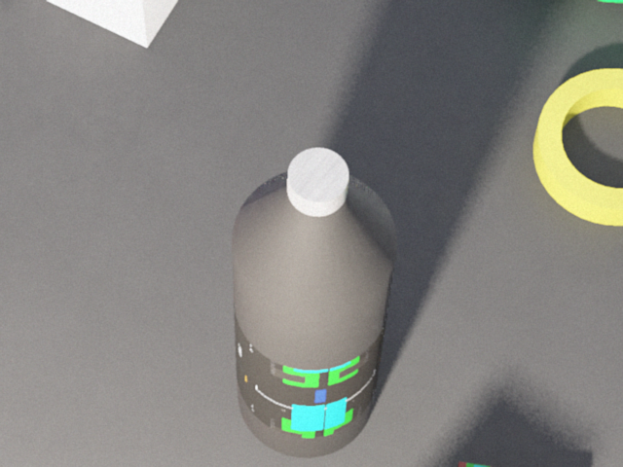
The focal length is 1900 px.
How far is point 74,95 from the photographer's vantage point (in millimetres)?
1304

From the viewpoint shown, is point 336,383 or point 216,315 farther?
point 216,315

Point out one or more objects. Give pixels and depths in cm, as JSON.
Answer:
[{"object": "bottle", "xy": [311, 305], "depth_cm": 98.2}]

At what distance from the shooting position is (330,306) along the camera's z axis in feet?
3.227

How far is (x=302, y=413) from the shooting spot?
1.121m

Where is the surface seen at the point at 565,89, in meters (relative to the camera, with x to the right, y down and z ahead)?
(0.172, -0.098, 1.287)

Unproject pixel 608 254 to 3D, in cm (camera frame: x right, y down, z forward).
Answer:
(19.8, 1.4, 126.2)

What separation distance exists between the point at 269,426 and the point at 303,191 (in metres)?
0.272

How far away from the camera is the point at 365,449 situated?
1.201 metres

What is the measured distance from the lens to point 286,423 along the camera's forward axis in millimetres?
1144

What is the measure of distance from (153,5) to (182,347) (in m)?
0.239

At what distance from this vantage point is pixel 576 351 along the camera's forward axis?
4.044 ft

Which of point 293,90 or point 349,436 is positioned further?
point 293,90

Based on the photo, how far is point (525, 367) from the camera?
1.227 m

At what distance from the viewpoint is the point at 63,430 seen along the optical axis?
1.202 m

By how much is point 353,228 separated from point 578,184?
1.093ft

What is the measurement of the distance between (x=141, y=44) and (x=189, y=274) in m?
0.178

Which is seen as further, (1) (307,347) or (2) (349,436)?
(2) (349,436)
